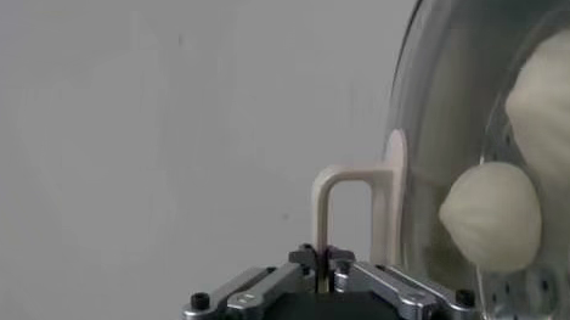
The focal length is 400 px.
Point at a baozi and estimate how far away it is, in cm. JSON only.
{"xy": [491, 211], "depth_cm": 25.8}
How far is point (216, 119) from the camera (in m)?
0.51
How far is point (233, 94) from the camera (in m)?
0.51
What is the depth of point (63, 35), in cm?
49.6
